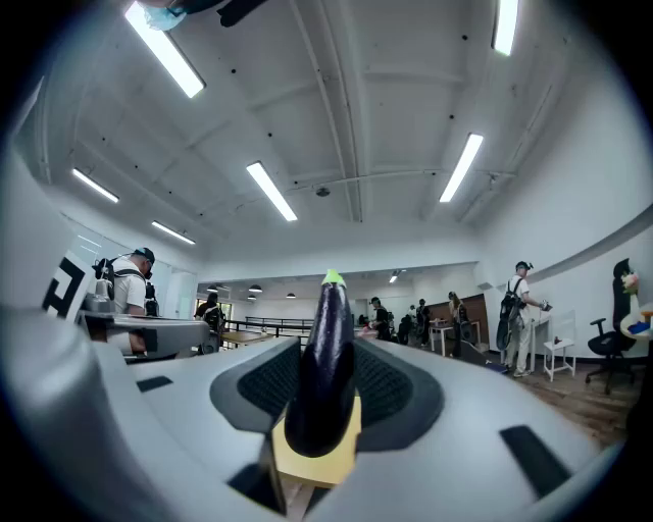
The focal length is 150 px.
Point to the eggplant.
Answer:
(323, 357)

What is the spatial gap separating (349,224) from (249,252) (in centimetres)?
300.2

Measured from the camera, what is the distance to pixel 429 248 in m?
3.263

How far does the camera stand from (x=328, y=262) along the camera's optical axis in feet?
12.040

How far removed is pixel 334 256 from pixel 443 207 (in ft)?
9.738

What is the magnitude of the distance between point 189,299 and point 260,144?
5.161 meters

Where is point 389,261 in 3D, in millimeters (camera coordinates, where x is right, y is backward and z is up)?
(1374, -3371, 13)

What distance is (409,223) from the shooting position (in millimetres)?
3564

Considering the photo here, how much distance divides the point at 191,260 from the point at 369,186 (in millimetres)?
5881

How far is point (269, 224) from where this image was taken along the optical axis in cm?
431.3

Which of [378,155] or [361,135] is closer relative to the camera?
[361,135]

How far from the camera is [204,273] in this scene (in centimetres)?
442.1

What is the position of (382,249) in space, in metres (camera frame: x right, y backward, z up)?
(1.252, -3.507, 0.303)

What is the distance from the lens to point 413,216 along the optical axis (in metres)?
3.600

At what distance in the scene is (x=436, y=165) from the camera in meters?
2.183

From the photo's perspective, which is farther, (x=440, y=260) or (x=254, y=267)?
(x=254, y=267)

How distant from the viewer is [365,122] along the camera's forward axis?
1.600 meters

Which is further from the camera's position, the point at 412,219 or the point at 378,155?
the point at 412,219
